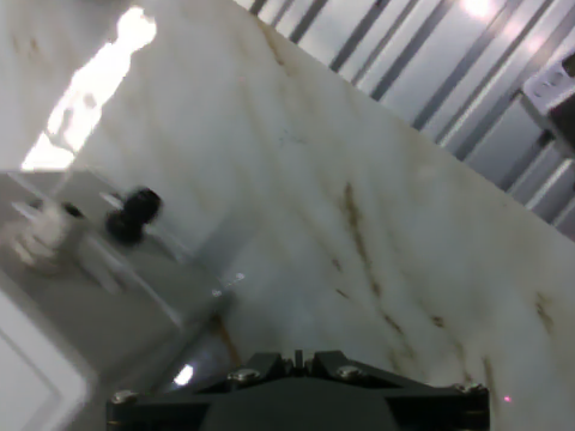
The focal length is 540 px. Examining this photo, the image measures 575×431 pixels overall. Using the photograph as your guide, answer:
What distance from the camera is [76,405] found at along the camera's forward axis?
255mm

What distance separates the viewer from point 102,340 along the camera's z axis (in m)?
0.283

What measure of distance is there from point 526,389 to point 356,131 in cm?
23.3

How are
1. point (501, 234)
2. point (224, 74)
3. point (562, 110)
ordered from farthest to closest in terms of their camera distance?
point (224, 74)
point (501, 234)
point (562, 110)

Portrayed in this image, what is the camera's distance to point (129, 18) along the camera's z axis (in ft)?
1.462

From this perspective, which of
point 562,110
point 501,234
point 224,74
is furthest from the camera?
point 224,74

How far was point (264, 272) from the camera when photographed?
440 mm

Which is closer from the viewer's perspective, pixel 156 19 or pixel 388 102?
pixel 388 102

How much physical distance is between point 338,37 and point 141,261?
0.221 metres

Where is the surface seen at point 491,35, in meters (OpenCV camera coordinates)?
(0.149, -0.132, 0.390)

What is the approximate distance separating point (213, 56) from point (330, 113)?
10.4 centimetres

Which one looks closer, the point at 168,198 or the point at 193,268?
the point at 193,268

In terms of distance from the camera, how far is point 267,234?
43.7cm

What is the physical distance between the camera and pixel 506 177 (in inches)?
15.62

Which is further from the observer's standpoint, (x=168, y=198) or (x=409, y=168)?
(x=168, y=198)

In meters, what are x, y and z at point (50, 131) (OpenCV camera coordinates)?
(-0.201, -0.072, 0.469)

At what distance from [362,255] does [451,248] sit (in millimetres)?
67

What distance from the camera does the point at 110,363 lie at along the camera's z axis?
273 millimetres

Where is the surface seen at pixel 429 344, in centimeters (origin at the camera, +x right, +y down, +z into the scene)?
(11.0, 9.9, 41.6)

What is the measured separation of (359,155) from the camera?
416mm

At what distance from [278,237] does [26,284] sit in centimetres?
20.1

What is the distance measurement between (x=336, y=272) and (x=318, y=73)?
0.156m

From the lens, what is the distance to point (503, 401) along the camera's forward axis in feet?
1.337
